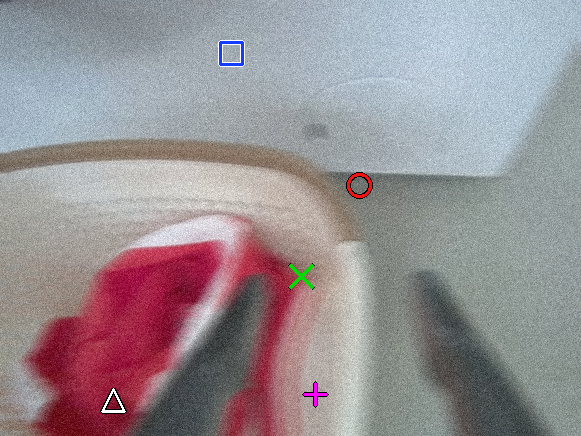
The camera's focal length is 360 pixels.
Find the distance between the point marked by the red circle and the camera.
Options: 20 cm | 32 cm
32 cm

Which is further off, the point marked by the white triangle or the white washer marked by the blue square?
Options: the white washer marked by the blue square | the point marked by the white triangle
the point marked by the white triangle

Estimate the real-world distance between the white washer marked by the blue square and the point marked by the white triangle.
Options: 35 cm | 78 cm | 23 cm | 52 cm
23 cm

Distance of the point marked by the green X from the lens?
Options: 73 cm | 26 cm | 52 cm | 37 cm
26 cm

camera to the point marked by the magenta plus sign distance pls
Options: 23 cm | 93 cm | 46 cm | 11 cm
23 cm

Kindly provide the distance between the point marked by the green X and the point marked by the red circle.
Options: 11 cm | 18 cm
11 cm

